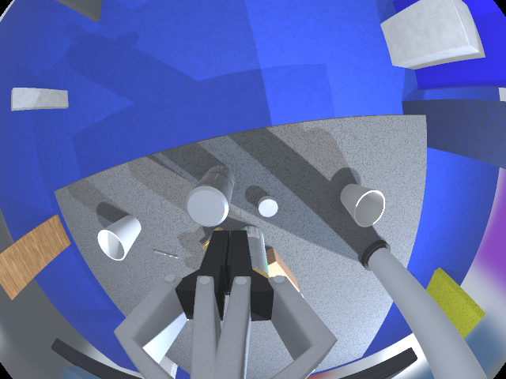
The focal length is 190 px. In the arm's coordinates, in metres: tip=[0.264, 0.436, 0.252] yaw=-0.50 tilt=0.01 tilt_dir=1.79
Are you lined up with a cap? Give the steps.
Cap: pixel (267, 206)
Going straight down, the gripper lands at: (240, 169)
Offset right in the picture ≈ 0.048 m
Offset up in the picture ≈ -0.065 m
Picture right, in the arm's axes = (cos(yaw), sin(yaw)) = (cos(-0.50), sin(-0.50)) = (0.878, -0.479)
Picture up, in the arm's axes = (-sin(yaw), cos(yaw)) = (0.479, 0.878)
Move = offset right × picture right + offset up × picture up = 0.048 × (0.878, -0.479) + (-0.065) × (0.479, 0.878) = (0.011, -0.080) m
Goal = tip + move = (0.264, 0.436) + (0.011, -0.080) = (0.275, 0.356) m
Length of the move = √(0.011² + (-0.080)²) = 0.081 m
Lined up (within 0.02 m)? 0.081 ≥ 0.02, so no
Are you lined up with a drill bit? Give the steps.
Drill bit: pixel (165, 253)
Going straight down, the gripper lands at: (240, 169)
Offset right in the picture ≈ -0.179 m
Offset up in the picture ≈ -0.189 m
Picture right, in the arm's axes = (cos(yaw), sin(yaw)) = (cos(-0.50), sin(-0.50)) = (0.878, -0.479)
Picture up, in the arm's axes = (-sin(yaw), cos(yaw)) = (0.479, 0.878)
Move = offset right × picture right + offset up × picture up = -0.179 × (0.878, -0.479) + (-0.189) × (0.479, 0.878) = (-0.248, -0.080) m
Goal = tip + move = (0.264, 0.436) + (-0.248, -0.080) = (0.016, 0.356) m
Length of the move = √((-0.248)² + (-0.080)²) = 0.261 m
Lined up (within 0.02 m)? 0.261 ≥ 0.02, so no
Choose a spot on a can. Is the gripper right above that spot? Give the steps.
Can: pixel (211, 197)
Going straight down, the gripper lands at: (240, 169)
Offset right in the picture ≈ -0.029 m
Offset up in the picture ≈ -0.005 m
Picture right, in the arm's axes = (cos(yaw), sin(yaw)) = (cos(-0.50), sin(-0.50)) = (0.878, -0.479)
Picture up, in the arm's axes = (-sin(yaw), cos(yaw)) = (0.479, 0.878)
Move = offset right × picture right + offset up × picture up = -0.029 × (0.878, -0.479) + (-0.005) × (0.479, 0.878) = (-0.028, 0.010) m
Goal = tip + move = (0.264, 0.436) + (-0.028, 0.010) = (0.236, 0.446) m
Length of the move = √((-0.028)² + 0.010²) = 0.030 m
Lined up (within 0.02 m)? 0.030 ≥ 0.02, so no
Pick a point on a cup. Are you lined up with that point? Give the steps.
Cup: pixel (123, 233)
Going straight down, the gripper lands at: (240, 169)
Offset right in the picture ≈ -0.226 m
Offset up in the picture ≈ -0.100 m
Picture right, in the arm's axes = (cos(yaw), sin(yaw)) = (cos(-0.50), sin(-0.50)) = (0.878, -0.479)
Picture up, in the arm's axes = (-sin(yaw), cos(yaw)) = (0.479, 0.878)
Move = offset right × picture right + offset up × picture up = -0.226 × (0.878, -0.479) + (-0.100) × (0.479, 0.878) = (-0.246, 0.020) m
Goal = tip + move = (0.264, 0.436) + (-0.246, 0.020) = (0.018, 0.456) m
Length of the move = √((-0.246)² + 0.020²) = 0.247 m
Lined up (within 0.02 m)? 0.247 ≥ 0.02, so no
